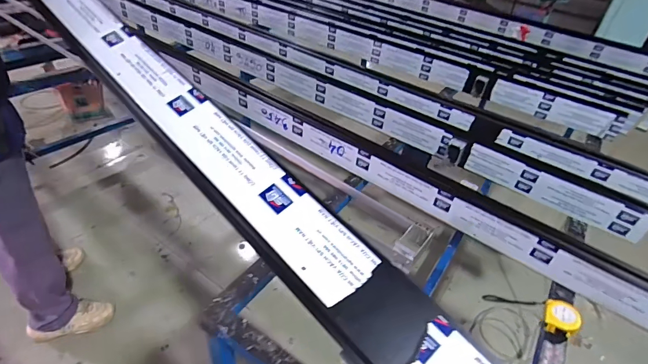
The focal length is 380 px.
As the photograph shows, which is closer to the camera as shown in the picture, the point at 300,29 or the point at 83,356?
the point at 83,356

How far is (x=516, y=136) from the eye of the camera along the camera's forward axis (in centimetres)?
123.1

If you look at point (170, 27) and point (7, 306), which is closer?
point (7, 306)

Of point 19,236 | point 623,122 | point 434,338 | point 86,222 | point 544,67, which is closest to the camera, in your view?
point 434,338

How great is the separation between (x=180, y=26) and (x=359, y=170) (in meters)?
1.20

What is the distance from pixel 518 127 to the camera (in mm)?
1235

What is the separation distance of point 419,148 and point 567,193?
43.7 cm

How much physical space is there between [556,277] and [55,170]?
8.628 feet

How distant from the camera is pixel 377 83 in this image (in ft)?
4.79

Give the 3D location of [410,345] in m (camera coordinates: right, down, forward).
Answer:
(0.094, 0.177, 0.413)

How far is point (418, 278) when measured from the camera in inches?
74.86

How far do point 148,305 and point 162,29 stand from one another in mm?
1258

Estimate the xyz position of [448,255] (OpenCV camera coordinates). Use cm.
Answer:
(54.6, 32.5, 167.0)

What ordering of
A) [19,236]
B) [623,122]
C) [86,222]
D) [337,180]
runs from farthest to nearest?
[86,222] → [623,122] → [19,236] → [337,180]

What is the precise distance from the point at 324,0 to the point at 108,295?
1938 mm

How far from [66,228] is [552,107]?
2297mm

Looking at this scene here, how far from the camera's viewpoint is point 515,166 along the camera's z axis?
1.10 m

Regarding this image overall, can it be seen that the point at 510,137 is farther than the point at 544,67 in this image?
No

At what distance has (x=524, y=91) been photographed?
1.54 metres

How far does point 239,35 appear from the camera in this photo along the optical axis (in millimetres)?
1754

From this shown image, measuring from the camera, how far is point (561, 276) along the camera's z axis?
2.846ft

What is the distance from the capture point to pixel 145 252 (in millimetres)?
1866

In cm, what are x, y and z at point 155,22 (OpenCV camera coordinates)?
(-80.5, -76.1, 181.8)
